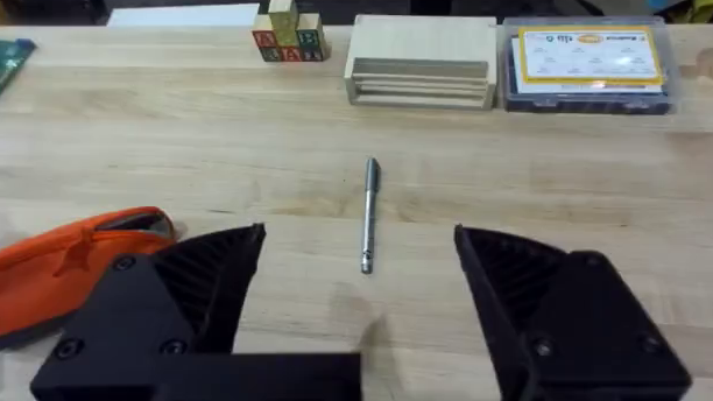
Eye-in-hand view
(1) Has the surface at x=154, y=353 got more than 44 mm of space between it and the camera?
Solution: Yes
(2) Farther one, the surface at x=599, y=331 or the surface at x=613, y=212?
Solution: The surface at x=613, y=212
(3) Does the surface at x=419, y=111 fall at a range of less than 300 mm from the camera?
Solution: No
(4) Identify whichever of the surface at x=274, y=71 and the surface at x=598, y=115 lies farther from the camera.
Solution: The surface at x=274, y=71
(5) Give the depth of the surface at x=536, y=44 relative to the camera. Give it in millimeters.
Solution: 536 mm
